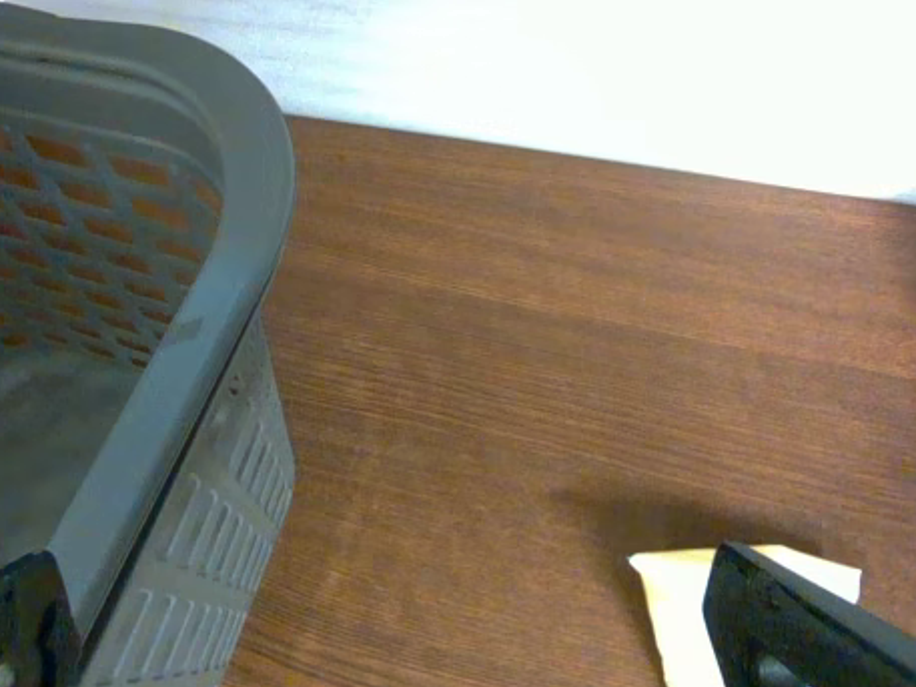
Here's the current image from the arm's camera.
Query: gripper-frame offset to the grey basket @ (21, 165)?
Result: Left 15.1 cm; up 2.5 cm; forward 20.1 cm
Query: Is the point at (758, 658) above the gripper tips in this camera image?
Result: No
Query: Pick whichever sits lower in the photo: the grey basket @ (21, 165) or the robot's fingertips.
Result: The robot's fingertips
